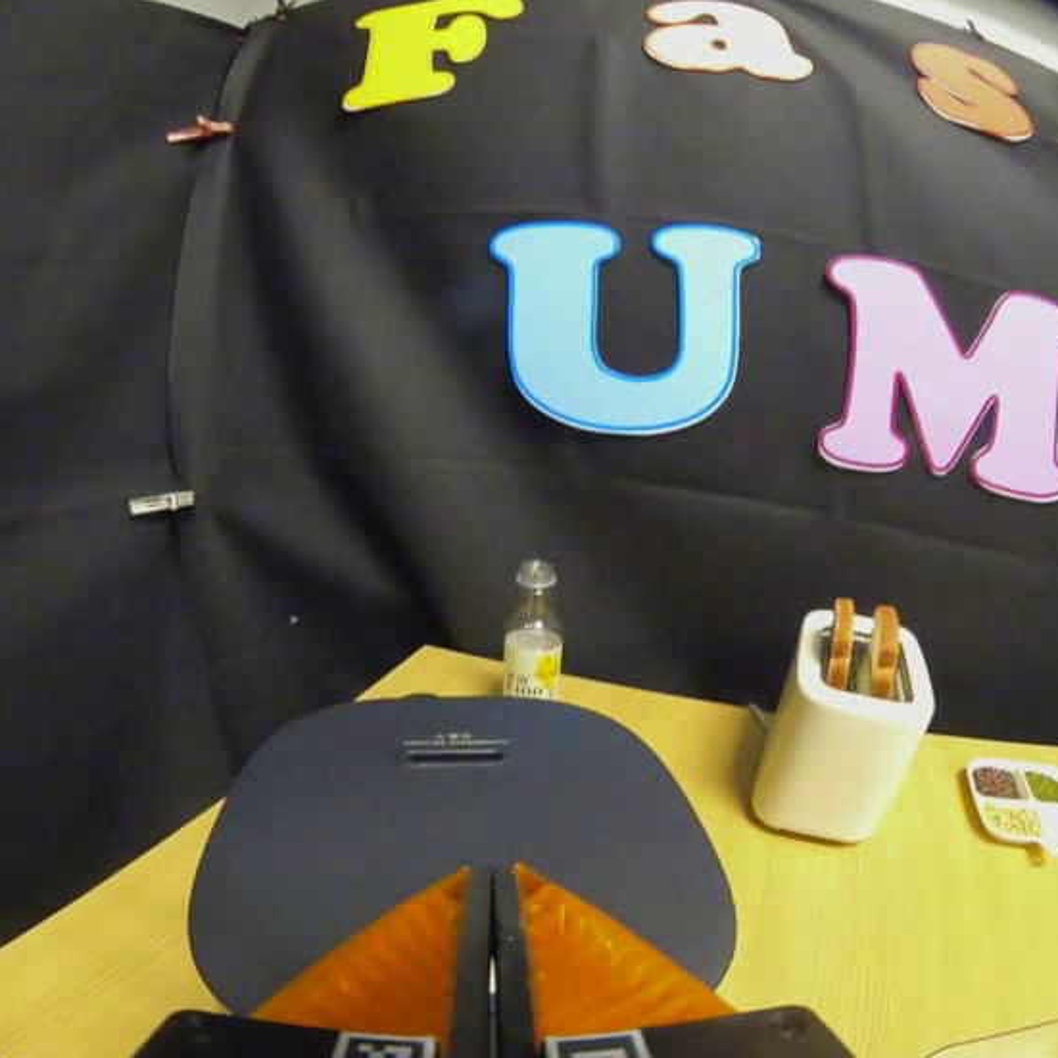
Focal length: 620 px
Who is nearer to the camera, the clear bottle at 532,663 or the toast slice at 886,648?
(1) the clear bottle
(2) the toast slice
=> 2
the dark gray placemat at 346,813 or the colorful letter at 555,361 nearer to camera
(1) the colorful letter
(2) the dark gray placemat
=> 2
